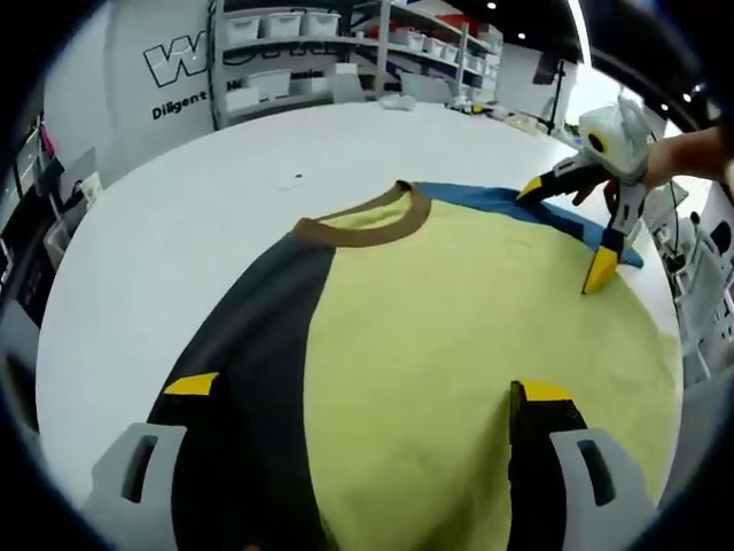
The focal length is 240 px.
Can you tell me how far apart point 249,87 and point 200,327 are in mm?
1962

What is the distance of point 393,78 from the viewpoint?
2.350 meters

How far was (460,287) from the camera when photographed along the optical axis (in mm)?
161

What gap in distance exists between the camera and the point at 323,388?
0.110m

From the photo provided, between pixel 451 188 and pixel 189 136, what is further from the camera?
pixel 189 136

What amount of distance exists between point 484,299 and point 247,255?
0.182 metres

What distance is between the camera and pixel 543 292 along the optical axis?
0.527 ft

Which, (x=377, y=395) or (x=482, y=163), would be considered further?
(x=482, y=163)

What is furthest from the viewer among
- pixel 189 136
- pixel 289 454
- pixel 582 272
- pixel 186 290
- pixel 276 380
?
pixel 189 136

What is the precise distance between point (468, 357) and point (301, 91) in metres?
2.456

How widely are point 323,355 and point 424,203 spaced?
0.564ft

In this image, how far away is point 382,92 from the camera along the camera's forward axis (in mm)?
1912

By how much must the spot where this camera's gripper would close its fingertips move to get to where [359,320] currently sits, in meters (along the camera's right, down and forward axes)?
(-0.005, -0.024, 0.015)

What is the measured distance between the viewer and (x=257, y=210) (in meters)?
0.222

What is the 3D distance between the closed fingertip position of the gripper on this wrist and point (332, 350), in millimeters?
21

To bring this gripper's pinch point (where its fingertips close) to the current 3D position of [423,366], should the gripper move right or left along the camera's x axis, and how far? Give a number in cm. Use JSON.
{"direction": "right", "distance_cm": 3.0}

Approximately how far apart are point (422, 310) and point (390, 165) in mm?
237

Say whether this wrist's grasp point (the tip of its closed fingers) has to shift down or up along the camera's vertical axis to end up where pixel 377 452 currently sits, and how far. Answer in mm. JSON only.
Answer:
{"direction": "down", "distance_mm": 29}

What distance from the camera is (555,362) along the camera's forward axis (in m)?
0.120

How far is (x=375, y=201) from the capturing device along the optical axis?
23.2 centimetres

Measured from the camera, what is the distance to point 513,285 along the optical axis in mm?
164

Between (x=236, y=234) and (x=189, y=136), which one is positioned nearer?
(x=236, y=234)

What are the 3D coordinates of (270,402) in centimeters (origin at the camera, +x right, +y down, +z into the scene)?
(-5.0, 6.2, 10.0)

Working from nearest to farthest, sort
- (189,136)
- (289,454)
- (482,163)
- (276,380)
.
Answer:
(289,454) → (276,380) → (482,163) → (189,136)

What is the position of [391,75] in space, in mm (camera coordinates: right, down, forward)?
(257, -2605, 2389)

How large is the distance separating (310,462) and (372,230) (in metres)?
0.167

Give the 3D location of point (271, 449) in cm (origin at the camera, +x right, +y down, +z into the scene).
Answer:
(-4.6, 8.0, 8.4)
